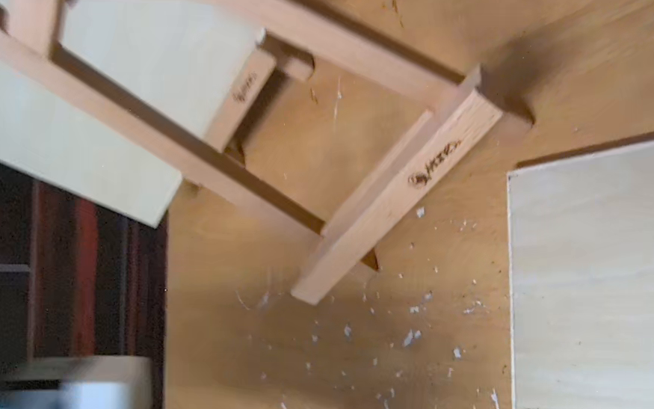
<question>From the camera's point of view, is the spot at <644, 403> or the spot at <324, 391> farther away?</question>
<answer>spot at <324, 391></answer>
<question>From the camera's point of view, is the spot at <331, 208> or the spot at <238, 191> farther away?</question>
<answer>spot at <331, 208></answer>
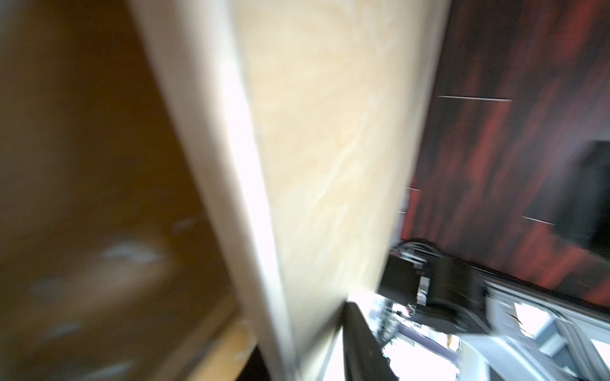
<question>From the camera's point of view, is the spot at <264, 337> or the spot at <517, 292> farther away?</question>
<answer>spot at <517, 292></answer>
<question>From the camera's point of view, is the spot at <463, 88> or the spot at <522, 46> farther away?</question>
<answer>spot at <463, 88></answer>
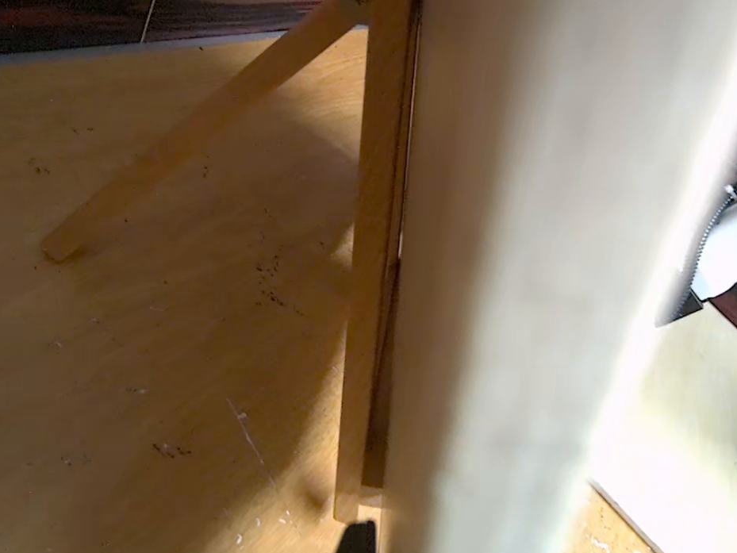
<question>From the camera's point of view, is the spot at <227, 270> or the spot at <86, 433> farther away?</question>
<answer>spot at <227, 270></answer>
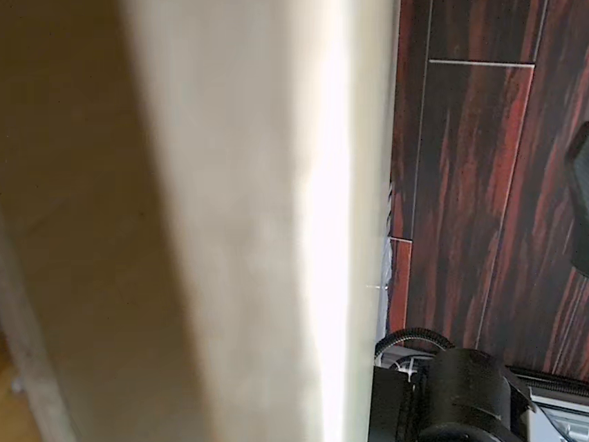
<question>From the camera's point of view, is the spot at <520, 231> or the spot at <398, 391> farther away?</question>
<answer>spot at <520, 231></answer>
